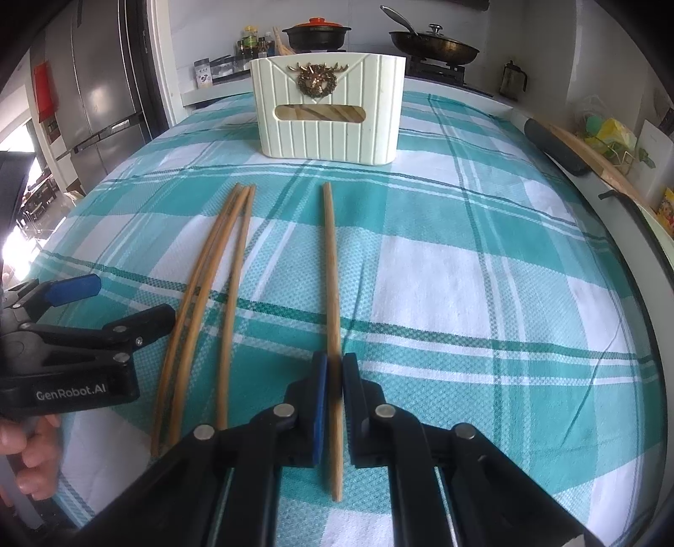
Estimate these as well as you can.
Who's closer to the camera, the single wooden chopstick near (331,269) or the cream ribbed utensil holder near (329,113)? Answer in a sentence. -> Between the single wooden chopstick near (331,269) and the cream ribbed utensil holder near (329,113), the one more in the foreground is the single wooden chopstick.
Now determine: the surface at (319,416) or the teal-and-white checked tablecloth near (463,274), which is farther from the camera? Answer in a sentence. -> Between the surface at (319,416) and the teal-and-white checked tablecloth near (463,274), the more distant from the lens is the teal-and-white checked tablecloth near (463,274).
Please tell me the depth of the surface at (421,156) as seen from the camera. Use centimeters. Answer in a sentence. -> Judging by eye, the surface at (421,156) is 27.2 centimetres from the camera.
